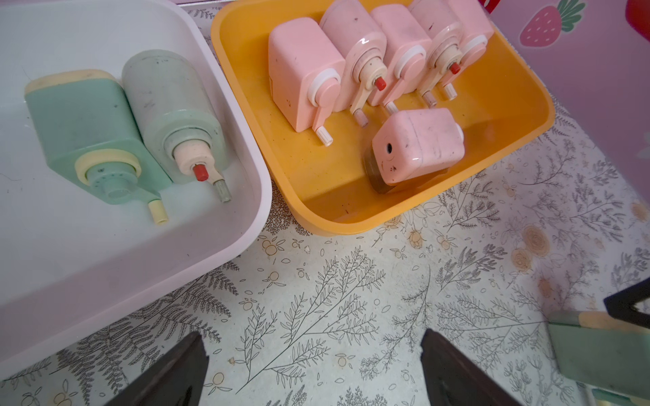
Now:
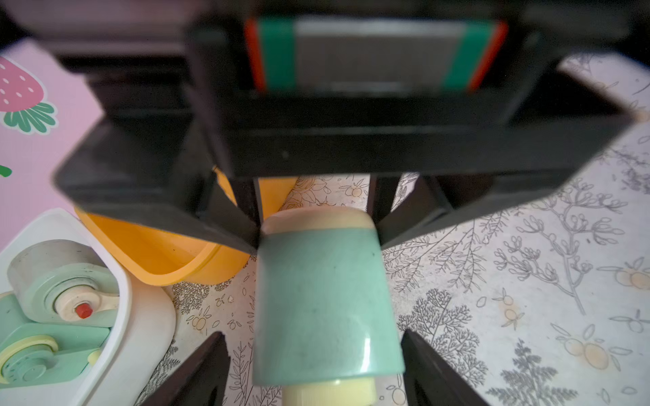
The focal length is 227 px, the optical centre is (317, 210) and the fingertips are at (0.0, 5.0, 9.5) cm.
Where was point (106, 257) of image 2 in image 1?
[249, 139]
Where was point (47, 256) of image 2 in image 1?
[185, 83]
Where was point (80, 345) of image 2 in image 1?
[148, 184]
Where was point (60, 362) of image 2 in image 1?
[134, 193]
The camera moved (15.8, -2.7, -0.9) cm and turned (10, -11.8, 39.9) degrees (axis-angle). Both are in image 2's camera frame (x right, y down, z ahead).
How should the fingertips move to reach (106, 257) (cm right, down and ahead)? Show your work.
Match in image 1: (249, 139)
Lens distortion: small
With the camera's turn undone = (249, 139) rotated by (-10, 11.8, -39.9) degrees = (281, 220)
Parallax in x = 281 - 106 = 175 px
Pixels from centre = 281 - 317 = -36 px
Depth = (focal length × move right - pixels from centre × move ahead) / parallax = (227 × 15.8 - (-36) × (-0.9)) / 175 = (3586.6 - 32.4) / 175 = 3554.2 / 175 = 20.3 cm
Right of the camera ≈ -18.8 cm
Down from the camera ≈ 4.0 cm
Offset = (right, down, depth) - fingertips = (-18.8, 4.0, 20.3) - (0.0, 5.0, 9.5) = (-18.8, -1.0, 10.8) cm
Is that point where the fingertips would close? no
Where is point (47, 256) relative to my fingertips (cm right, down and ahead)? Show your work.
Match in image 1: (185, 83)
Lens distortion: small
With the camera's turn undone = (185, 83) rotated by (-10, 11.8, -39.9) degrees = (213, 219)
Parallax in x = 213 - 47 = 166 px
Pixels from centre = 213 - 317 = -104 px
Depth = (focal length × move right - pixels from centre × move ahead) / parallax = (227 × 15.8 - (-104) × (-0.9)) / 166 = (3586.6 - 93.6) / 166 = 3493 / 166 = 21.0 cm
Right of the camera ≈ -25.0 cm
Down from the camera ≈ 4.0 cm
Offset = (right, down, depth) - fingertips = (-25.0, 4.0, 21.0) - (0.0, 5.0, 9.5) = (-25.0, -1.0, 11.5) cm
Is that point where the fingertips would close? no
